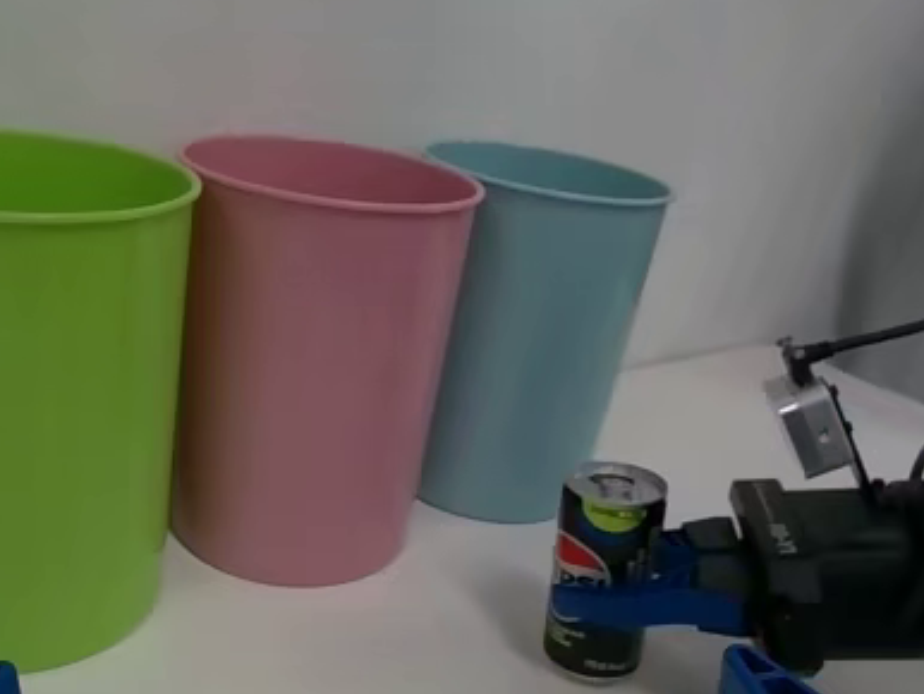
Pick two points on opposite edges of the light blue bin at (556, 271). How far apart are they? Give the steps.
True size ≈ 26.2 cm
Opposite edges: (539, 519), (550, 150)
Size in the image = √((550 − 539)² + (519 − 150)²) = 369 px
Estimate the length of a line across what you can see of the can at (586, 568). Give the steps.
True size ≈ 4.4 cm
Opposite edges: (552, 563), (642, 578)
Size in the image = √((642 − 552)² + (578 − 563)²) = 91 px
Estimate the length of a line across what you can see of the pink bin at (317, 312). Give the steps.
True size ≈ 26.2 cm
Opposite edges: (283, 581), (337, 144)
Size in the image = √((337 − 283)² + (581 − 144)²) = 440 px
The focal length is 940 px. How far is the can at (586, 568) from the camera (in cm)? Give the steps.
Depth = focal length × true size / size in the image = 940 × 4.4 / 91 = 45.5 cm
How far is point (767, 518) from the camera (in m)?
0.401
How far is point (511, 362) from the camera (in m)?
0.585
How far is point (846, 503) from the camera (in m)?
0.400
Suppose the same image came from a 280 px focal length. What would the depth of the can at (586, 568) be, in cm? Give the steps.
Depth = focal length × true size / size in the image = 280 × 4.4 / 91 = 13.5 cm
